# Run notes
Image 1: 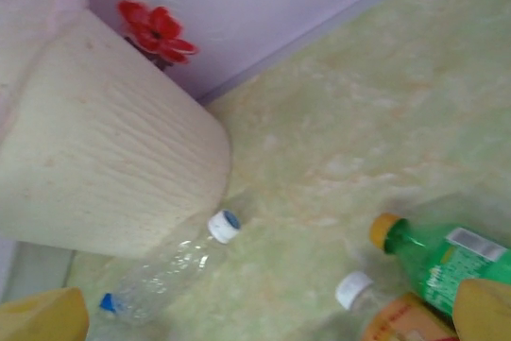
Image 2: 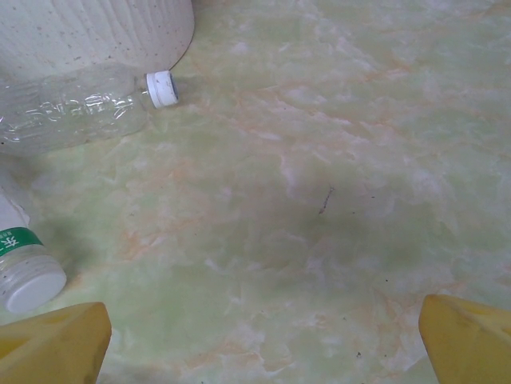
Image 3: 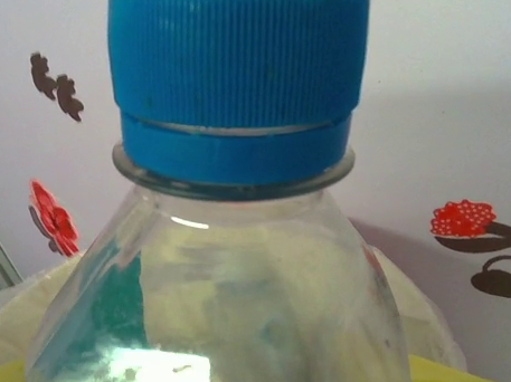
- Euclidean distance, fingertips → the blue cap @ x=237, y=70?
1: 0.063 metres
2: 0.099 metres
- 1
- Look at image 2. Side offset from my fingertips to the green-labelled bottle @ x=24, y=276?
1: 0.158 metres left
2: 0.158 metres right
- 1
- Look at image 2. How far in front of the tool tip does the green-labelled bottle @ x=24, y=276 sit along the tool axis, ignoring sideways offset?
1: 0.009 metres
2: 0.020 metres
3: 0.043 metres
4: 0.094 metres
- 4
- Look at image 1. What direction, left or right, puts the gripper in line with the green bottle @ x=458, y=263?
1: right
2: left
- 1
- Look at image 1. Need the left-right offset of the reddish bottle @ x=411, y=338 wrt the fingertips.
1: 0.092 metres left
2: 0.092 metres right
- 2
